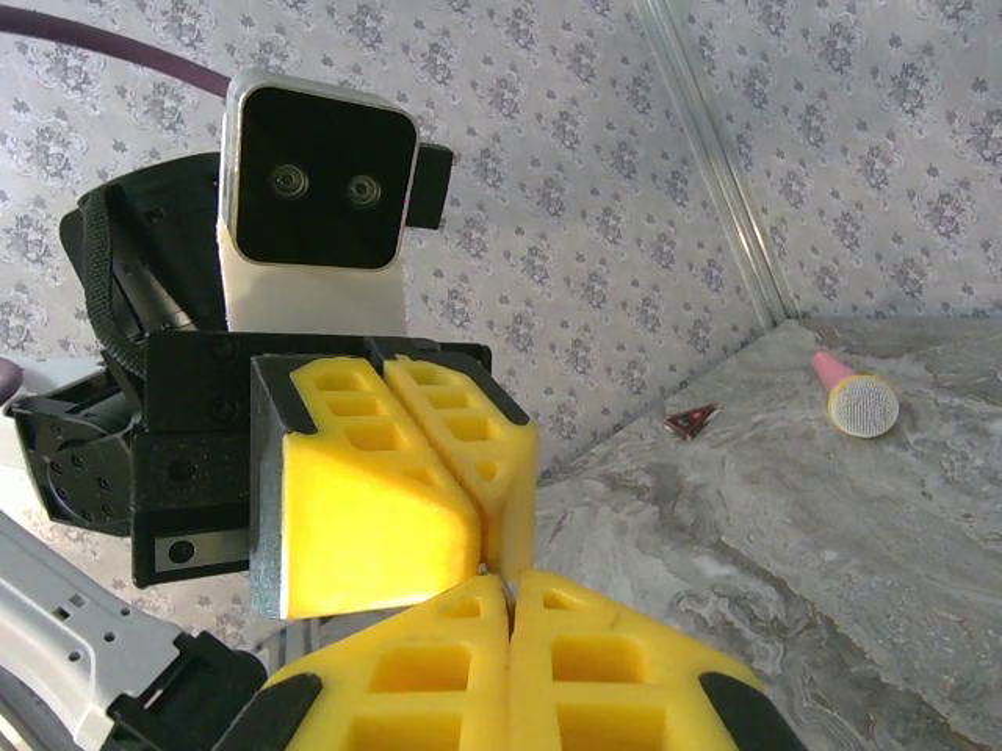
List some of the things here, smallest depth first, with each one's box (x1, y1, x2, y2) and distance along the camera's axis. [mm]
1. pink toy microphone: [813, 352, 900, 438], 493 mm
2. dark red triangular object: [665, 404, 717, 440], 661 mm

